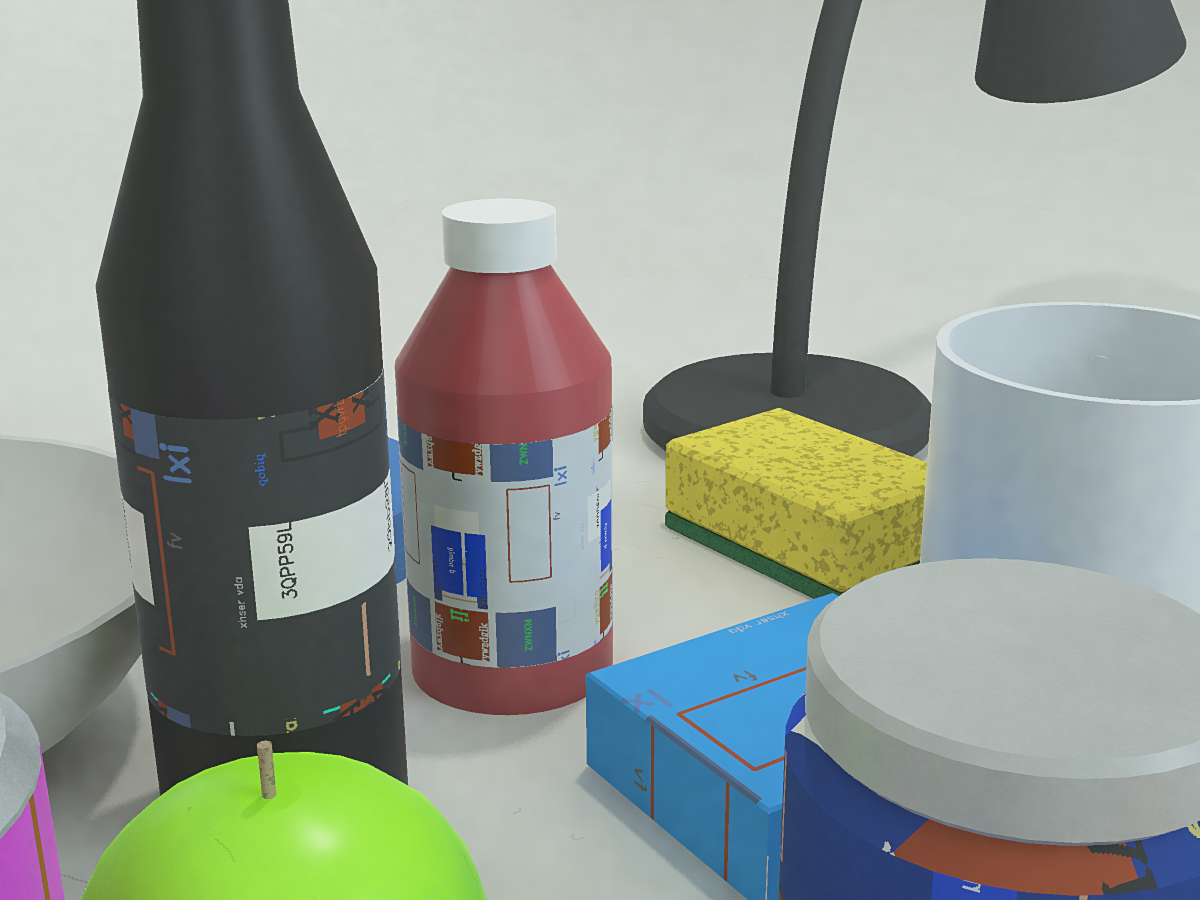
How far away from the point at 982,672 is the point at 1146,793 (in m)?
0.033

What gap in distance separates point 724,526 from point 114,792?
21.7cm

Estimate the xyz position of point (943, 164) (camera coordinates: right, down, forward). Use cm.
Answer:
(25.6, -21.3, 116.9)

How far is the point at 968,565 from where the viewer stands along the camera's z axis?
0.950 ft

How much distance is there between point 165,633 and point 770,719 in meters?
0.143

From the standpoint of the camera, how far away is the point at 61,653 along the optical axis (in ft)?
1.171

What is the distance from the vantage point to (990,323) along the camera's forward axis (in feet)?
1.473

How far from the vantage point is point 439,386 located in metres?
0.404

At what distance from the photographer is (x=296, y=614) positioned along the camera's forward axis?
0.341m

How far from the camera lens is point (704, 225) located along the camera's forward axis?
3.241 ft

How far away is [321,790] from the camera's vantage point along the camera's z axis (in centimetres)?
27.6

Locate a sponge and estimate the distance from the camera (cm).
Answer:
(797, 500), 49.4 cm

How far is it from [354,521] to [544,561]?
8.6cm

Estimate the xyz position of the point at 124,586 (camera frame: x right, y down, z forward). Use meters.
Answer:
(-0.137, 0.039, 0.450)

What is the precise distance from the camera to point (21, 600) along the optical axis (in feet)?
1.538

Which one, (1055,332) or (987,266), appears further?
(987,266)

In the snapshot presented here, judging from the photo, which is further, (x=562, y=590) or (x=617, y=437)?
(x=617, y=437)

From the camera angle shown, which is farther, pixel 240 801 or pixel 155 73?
pixel 155 73
